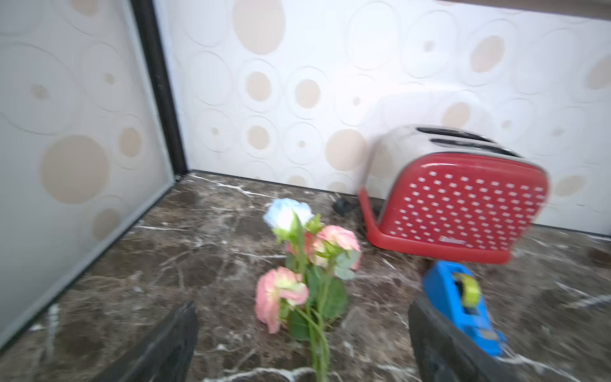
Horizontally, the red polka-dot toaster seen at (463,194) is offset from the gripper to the right.
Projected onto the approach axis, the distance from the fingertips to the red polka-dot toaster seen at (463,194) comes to 23.6 centimetres.
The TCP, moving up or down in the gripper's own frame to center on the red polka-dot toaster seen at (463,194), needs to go 6.9 centimetres down.
